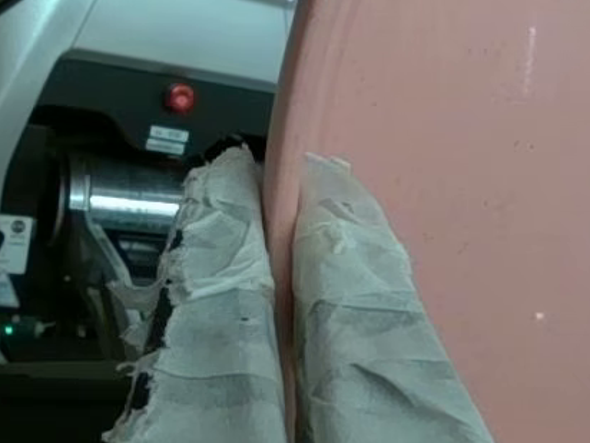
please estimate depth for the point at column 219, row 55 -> About 90.6 centimeters.
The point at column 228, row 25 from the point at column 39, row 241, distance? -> About 28.8 centimeters.
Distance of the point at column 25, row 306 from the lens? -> About 94.4 centimeters.
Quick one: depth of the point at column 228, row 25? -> About 90.2 centimeters.
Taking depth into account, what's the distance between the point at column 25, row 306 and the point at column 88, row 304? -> About 8.3 centimeters.
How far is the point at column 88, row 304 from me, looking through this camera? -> About 91.0 centimeters.
